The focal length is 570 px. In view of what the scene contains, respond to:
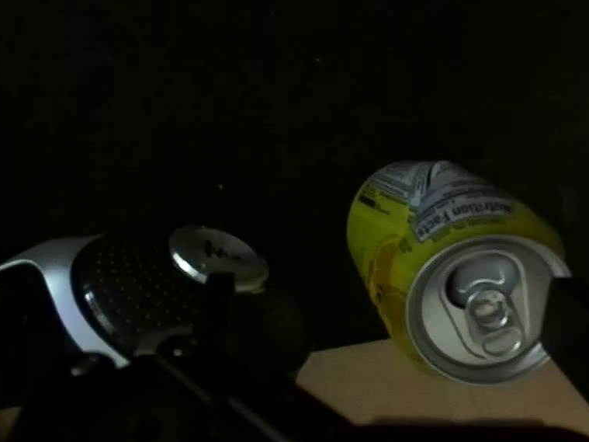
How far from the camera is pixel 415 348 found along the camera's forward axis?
7.38 inches

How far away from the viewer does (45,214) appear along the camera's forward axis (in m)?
0.286

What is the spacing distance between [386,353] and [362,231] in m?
0.097

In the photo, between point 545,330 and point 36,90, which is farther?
point 36,90

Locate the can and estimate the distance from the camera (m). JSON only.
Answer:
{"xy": [450, 258], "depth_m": 0.183}

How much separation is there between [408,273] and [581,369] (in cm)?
6.0

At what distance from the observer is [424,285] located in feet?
0.606

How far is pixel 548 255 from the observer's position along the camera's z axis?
182 mm

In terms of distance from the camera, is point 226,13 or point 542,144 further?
point 542,144

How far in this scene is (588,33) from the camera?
282 millimetres

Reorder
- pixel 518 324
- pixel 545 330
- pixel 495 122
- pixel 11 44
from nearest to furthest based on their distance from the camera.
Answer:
1. pixel 545 330
2. pixel 518 324
3. pixel 11 44
4. pixel 495 122

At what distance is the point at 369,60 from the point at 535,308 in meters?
0.147

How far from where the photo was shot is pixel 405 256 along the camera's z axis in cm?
19.4

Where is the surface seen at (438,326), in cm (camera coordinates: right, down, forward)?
(4.8, 3.5, 18.9)

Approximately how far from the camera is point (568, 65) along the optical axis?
11.21 inches

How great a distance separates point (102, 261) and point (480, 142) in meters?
0.192

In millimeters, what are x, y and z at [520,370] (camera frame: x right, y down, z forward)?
(76, 51, 192)

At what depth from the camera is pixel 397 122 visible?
11.28 inches

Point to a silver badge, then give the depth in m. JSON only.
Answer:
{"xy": [216, 250], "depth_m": 0.248}
